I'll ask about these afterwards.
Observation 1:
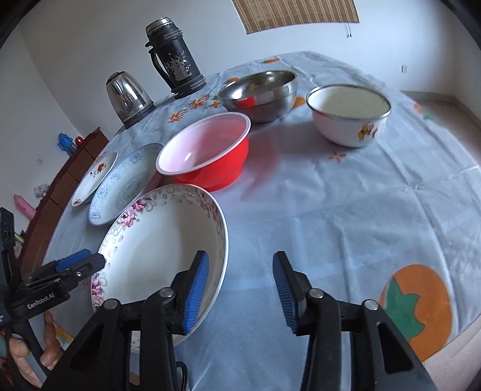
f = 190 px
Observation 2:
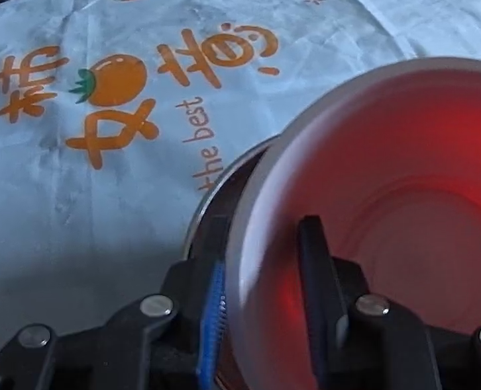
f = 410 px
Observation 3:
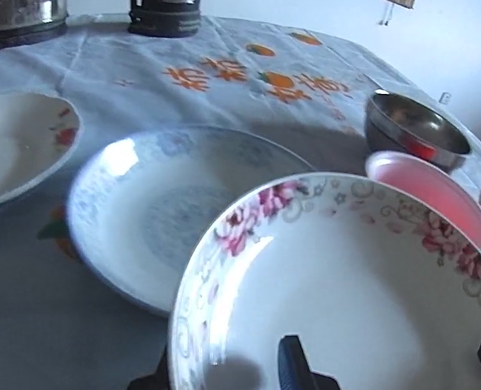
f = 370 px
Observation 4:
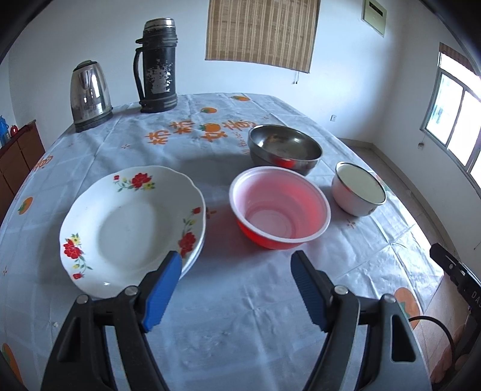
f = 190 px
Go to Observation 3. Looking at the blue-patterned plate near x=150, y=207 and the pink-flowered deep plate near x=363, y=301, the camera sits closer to the pink-flowered deep plate.
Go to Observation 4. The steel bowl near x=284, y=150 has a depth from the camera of 12 inches.
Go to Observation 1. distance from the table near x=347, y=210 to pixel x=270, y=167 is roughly 4 inches
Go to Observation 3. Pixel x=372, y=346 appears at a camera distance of 6 inches.
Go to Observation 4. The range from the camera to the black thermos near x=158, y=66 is 16 inches.
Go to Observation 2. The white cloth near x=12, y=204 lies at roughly 8 inches from the camera.
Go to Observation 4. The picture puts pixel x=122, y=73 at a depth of 46 inches.
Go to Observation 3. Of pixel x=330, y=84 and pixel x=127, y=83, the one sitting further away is pixel x=330, y=84.
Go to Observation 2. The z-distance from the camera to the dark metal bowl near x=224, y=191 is 6 inches.
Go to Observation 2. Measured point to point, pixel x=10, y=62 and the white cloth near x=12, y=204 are 6 inches apart.
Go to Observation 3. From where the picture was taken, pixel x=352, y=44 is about 35 inches away.
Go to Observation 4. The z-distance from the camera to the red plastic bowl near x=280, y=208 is 10 inches.
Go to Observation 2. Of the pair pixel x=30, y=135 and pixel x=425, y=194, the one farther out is pixel x=30, y=135.
